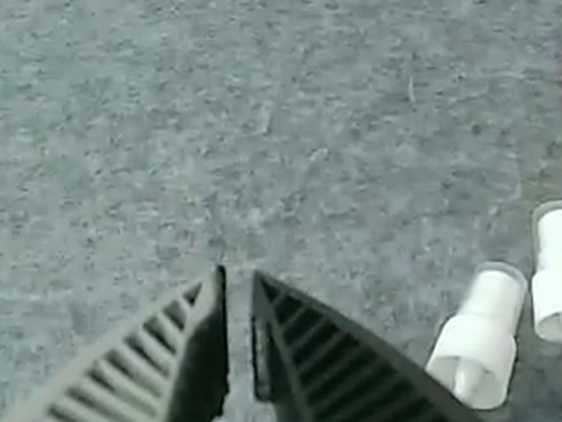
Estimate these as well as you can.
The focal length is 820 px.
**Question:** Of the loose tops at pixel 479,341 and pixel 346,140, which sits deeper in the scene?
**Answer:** Pixel 346,140.

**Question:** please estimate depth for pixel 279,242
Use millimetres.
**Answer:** 292 millimetres.

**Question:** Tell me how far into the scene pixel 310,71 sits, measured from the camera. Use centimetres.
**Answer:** 35.4 centimetres.

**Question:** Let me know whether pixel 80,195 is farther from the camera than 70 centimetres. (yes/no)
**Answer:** No.

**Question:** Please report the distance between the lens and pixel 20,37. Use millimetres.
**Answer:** 386 millimetres.

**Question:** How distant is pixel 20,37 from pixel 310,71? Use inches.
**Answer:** 5.5 inches.

